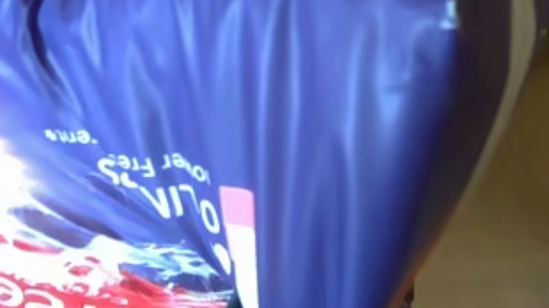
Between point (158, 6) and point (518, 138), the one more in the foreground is point (158, 6).
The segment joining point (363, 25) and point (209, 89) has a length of 0.020 m.
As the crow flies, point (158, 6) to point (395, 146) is 0.033 m.
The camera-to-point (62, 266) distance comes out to 0.109 m.
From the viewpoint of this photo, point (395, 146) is 0.056 m away.
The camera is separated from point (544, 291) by 0.211 m.
